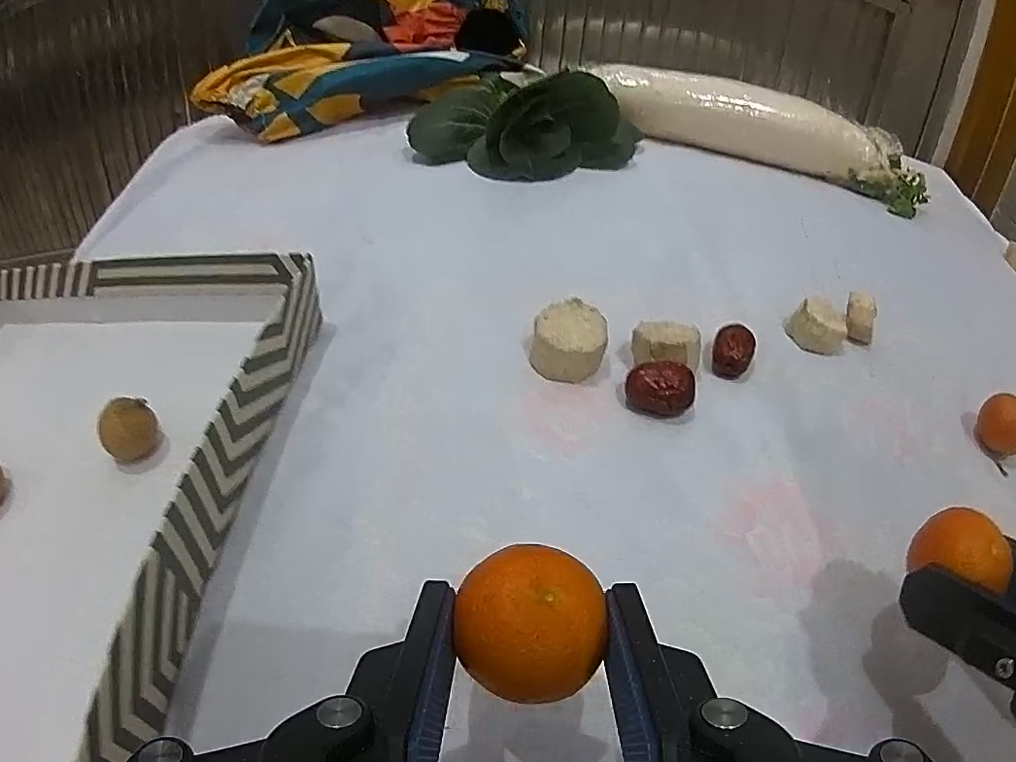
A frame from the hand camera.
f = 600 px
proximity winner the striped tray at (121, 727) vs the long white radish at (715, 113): striped tray
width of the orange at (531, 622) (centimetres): 2.9
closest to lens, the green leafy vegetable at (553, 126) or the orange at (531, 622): orange
